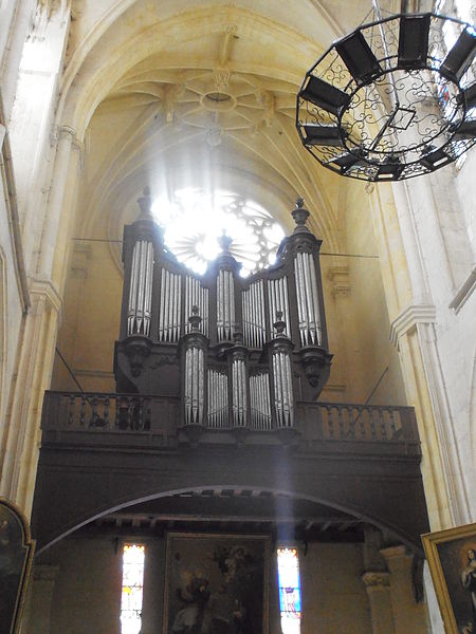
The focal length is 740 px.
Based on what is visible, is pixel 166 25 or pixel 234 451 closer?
pixel 234 451

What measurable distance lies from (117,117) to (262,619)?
10765 millimetres

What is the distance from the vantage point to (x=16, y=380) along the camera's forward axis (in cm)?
938

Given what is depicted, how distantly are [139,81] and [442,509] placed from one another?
10.4 meters

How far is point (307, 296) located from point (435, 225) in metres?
2.44

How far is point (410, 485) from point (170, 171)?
33.3ft

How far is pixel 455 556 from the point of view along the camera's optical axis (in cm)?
786

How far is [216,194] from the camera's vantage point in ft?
57.6

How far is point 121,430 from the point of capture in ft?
32.6

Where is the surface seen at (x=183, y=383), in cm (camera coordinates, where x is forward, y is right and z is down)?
(1027, -76, 92)

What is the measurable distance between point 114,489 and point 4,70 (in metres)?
5.25

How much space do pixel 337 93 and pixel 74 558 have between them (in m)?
8.86

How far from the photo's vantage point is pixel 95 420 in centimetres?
1016

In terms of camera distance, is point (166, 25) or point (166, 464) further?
point (166, 25)

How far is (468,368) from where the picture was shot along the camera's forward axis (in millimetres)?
9688

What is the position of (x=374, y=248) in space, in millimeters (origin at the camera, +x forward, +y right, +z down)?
(14836, 2758, -1373)

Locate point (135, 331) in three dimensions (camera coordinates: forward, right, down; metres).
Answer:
(11.30, -1.56, 0.22)

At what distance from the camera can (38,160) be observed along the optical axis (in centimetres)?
1052

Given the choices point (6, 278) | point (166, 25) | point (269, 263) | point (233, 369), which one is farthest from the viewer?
point (269, 263)

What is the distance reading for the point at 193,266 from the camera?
16.3 m

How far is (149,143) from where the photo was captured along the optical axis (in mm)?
16984

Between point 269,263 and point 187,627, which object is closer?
point 187,627

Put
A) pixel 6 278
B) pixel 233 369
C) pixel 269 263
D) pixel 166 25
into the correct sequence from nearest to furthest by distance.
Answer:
1. pixel 6 278
2. pixel 233 369
3. pixel 166 25
4. pixel 269 263
